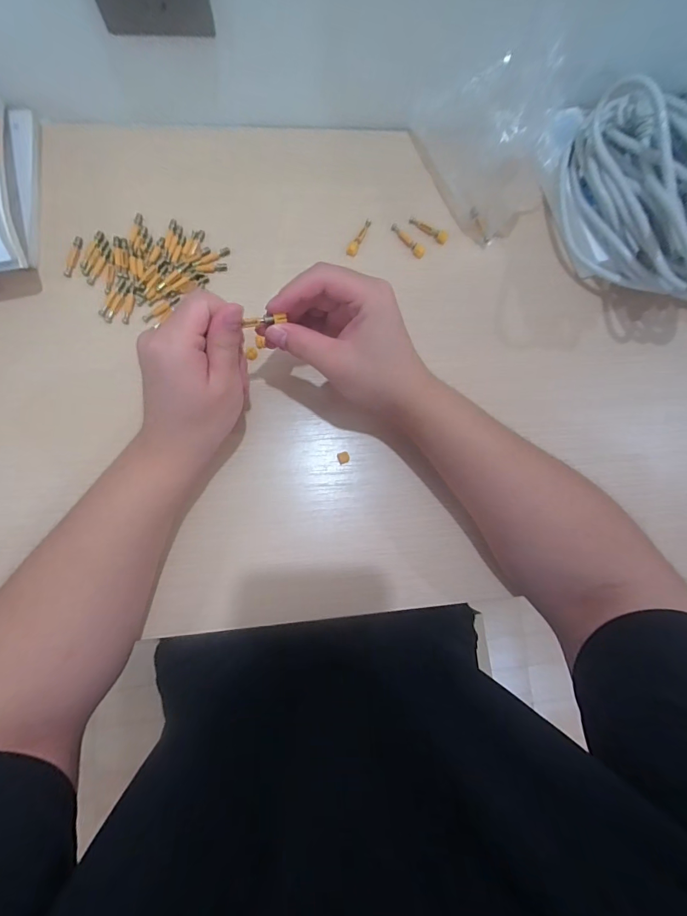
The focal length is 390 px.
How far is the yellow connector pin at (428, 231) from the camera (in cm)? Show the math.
Endpoints: (411, 218), (446, 242)
Physical size ≈ 4.4 cm
Size in pixels = √((446 − 411)² + (242 − 218)²) = 42 px
Distance = focal length × physical size / size in pixels = 390 × 4.4 / 42 = 40.9 cm
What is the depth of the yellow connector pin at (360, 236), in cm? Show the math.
Endpoints: (368, 219), (349, 257)
Physical size ≈ 4.3 cm
Size in pixels = √((368 − 349)² + (257 − 219)²) = 42 px
Distance = focal length × physical size / size in pixels = 390 × 4.3 / 42 = 39.9 cm
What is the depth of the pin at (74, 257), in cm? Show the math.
Endpoints: (80, 237), (66, 277)
Physical size ≈ 4.1 cm
Size in pixels = √((80 − 66)² + (277 − 237)²) = 42 px
Distance = focal length × physical size / size in pixels = 390 × 4.1 / 42 = 38.1 cm
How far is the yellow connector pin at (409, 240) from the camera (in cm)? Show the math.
Endpoints: (391, 227), (423, 256)
Physical size ≈ 4.4 cm
Size in pixels = √((423 − 391)² + (256 − 227)²) = 43 px
Distance = focal length × physical size / size in pixels = 390 × 4.4 / 43 = 39.9 cm
